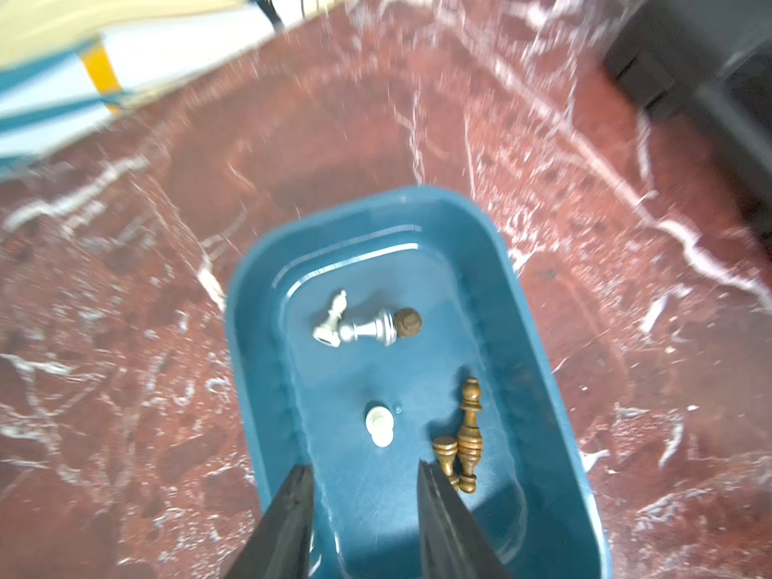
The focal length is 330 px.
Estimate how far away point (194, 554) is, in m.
0.230
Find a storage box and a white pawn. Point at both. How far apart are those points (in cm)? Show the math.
Storage box: pixel (260, 353), depth ≈ 20.9 cm
White pawn: pixel (378, 423), depth ≈ 22.8 cm
Difference across the image ≈ 8.9 cm
Depth difference = 22.8 − 20.9 = 1.9 cm
Total distance = √(difference across the image² + depth difference²) = √(8.9² + 1.9²) = 9.1 cm
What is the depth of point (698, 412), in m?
0.242
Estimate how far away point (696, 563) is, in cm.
22.8
